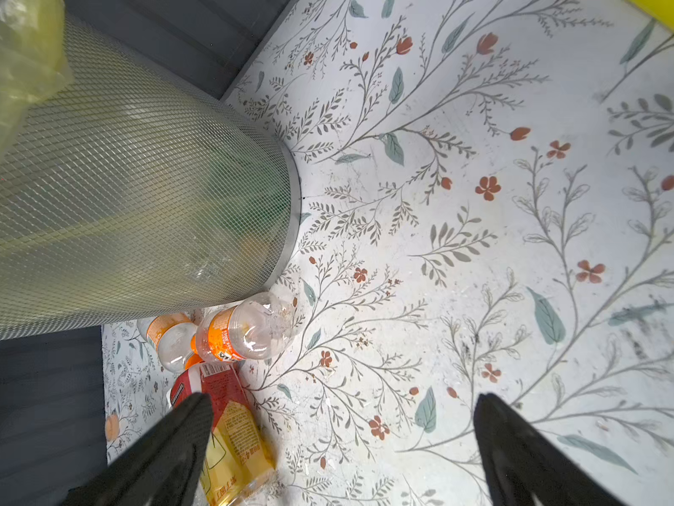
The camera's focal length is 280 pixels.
The picture puts the surface at (428,36) at a depth of 24 centimeters.
The camera is separated from the surface at (226,302) by 33 centimeters.
From the viewpoint of this photo, the surface at (612,191) is 16 centimeters away.
In camera coordinates, the surface at (300,451) has a depth of 31 centimeters.
A string stretched from the surface at (464,230) to the surface at (464,146) would measure 6 centimeters.
